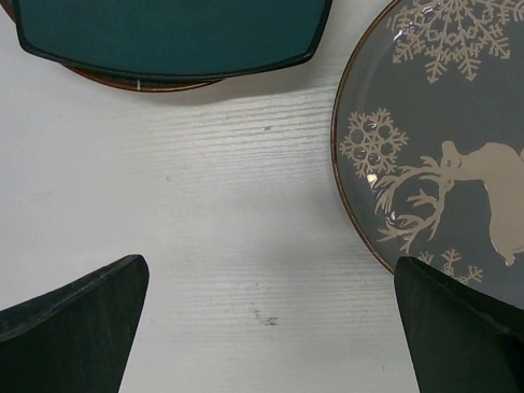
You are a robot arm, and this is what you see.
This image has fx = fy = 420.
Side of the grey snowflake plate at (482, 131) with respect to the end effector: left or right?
right
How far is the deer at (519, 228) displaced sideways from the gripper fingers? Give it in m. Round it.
right 0.15 m
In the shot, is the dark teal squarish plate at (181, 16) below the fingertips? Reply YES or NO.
NO
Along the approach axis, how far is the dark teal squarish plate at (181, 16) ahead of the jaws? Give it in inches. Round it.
6 in
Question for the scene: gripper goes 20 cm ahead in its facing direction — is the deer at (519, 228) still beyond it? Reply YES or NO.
NO
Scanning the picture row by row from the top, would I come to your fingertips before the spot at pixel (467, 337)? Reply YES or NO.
YES
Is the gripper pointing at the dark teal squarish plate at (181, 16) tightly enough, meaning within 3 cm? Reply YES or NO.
NO
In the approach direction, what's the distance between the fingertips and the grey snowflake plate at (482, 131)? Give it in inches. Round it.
5 in
